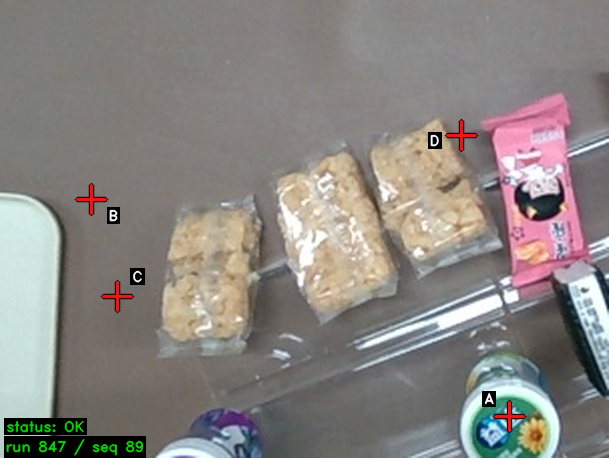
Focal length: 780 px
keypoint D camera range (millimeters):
576
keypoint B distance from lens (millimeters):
634
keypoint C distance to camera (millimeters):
635
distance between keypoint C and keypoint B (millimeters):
78
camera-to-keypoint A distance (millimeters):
419
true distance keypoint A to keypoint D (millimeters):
235
